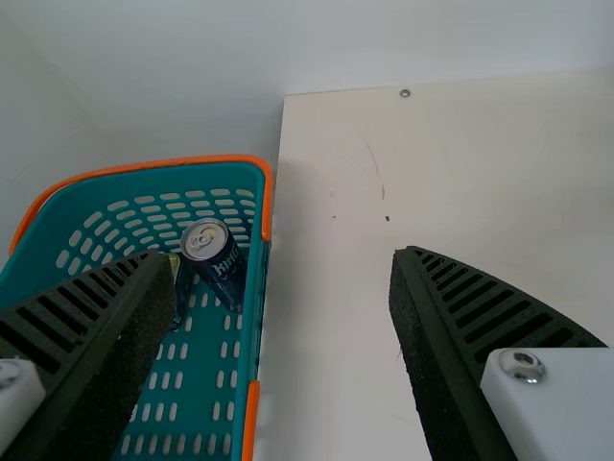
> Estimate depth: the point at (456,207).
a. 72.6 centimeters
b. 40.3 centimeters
b
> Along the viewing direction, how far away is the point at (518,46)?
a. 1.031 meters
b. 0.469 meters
b
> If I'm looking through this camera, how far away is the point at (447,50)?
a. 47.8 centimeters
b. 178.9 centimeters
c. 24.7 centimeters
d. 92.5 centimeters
a
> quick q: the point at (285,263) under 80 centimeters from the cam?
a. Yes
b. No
a
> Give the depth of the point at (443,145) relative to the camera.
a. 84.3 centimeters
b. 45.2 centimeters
b
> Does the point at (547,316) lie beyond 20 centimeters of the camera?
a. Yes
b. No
b
